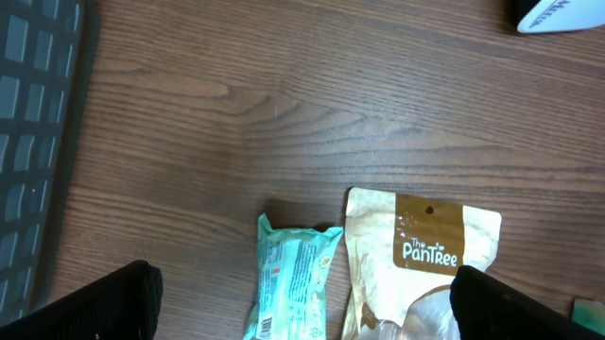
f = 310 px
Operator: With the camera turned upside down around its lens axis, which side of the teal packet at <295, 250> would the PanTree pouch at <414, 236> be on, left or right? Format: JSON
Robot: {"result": "left"}
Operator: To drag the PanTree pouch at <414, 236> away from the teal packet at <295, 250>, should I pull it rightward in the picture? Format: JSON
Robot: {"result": "yes"}
